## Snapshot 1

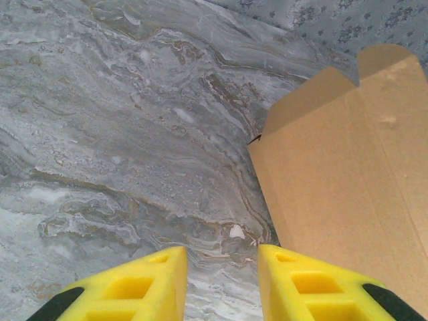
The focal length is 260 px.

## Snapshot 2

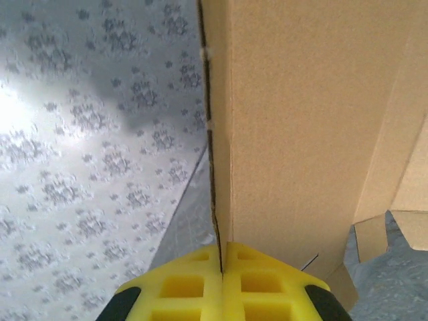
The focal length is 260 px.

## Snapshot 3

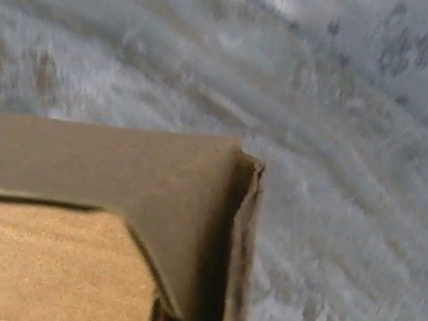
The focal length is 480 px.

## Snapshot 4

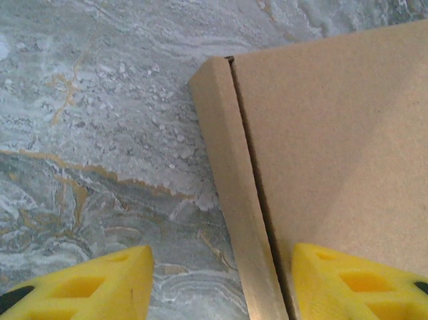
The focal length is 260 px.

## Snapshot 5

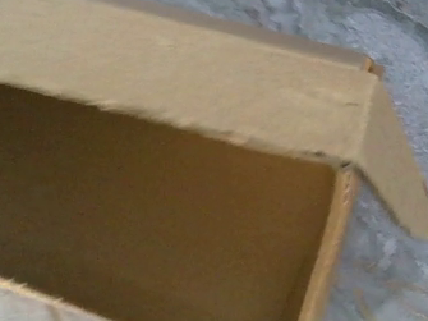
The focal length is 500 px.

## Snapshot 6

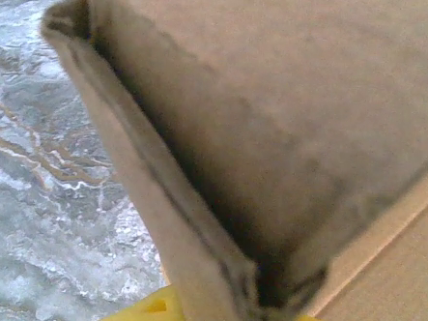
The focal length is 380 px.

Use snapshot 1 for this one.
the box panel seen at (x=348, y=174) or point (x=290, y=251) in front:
point (x=290, y=251)
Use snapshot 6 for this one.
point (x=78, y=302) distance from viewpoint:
15.1 centimetres
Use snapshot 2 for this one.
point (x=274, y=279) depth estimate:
6.9 centimetres
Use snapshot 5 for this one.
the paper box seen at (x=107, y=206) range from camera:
24.3 centimetres
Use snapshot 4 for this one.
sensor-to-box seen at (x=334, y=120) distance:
9.5 centimetres
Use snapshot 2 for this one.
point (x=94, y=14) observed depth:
31.1 centimetres
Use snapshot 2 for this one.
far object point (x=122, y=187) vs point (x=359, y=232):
point (x=122, y=187)
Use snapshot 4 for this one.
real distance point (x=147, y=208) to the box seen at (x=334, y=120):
8.5 centimetres
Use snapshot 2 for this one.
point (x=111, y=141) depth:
39.3 centimetres
